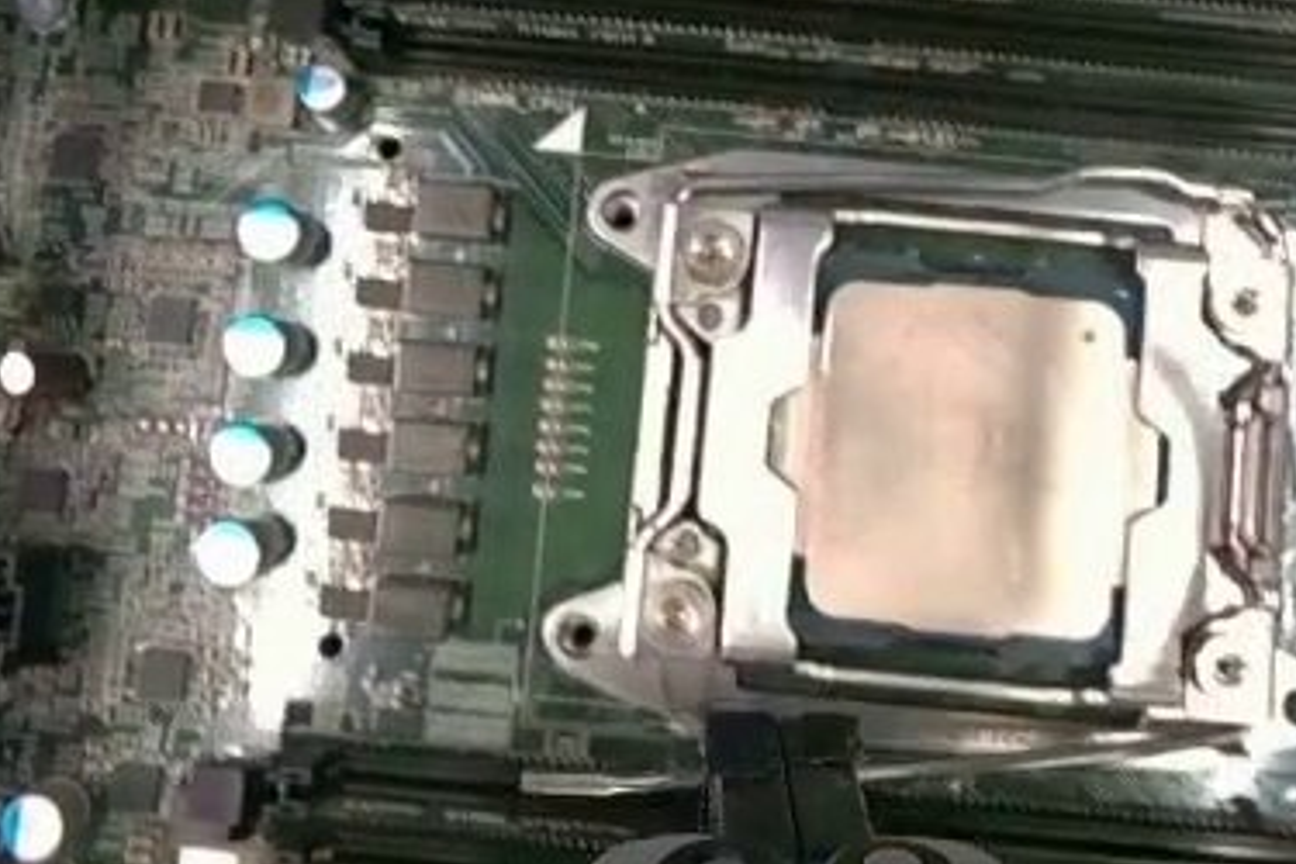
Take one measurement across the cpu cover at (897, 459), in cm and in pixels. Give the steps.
True size ≈ 8.4 cm
Edges: (639, 448), (1291, 478)
Size in the image = √((1291 - 639)² + (478 - 448)²) = 653 px
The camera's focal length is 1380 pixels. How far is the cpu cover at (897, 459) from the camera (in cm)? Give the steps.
Depth = focal length × true size / size in the image = 1380 × 8.4 / 653 = 17.8 cm
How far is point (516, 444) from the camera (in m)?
0.180
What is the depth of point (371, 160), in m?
0.185
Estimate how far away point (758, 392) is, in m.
0.175
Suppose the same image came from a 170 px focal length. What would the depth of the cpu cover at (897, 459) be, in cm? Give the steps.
Depth = focal length × true size / size in the image = 170 × 8.4 / 653 = 2.2 cm
